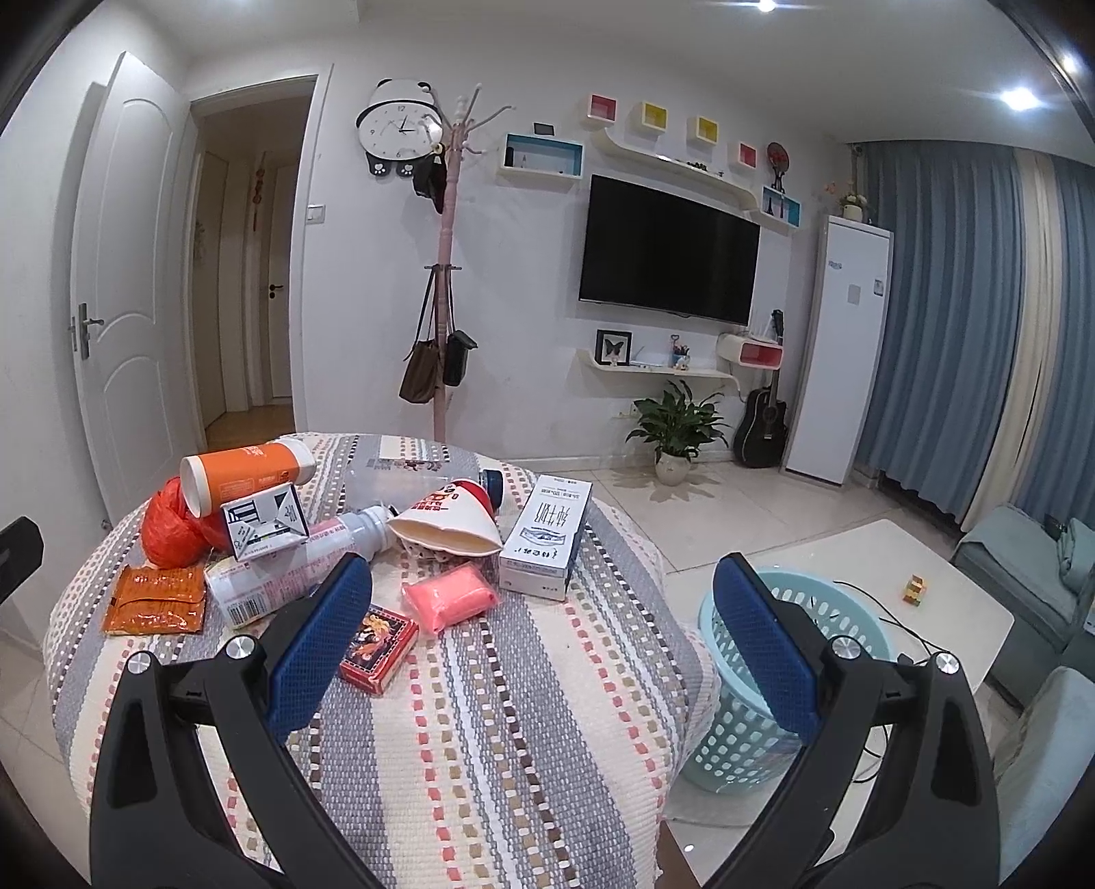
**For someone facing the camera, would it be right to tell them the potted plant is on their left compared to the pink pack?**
Yes

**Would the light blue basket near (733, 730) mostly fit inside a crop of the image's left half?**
No

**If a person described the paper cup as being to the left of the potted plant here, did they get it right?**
Yes

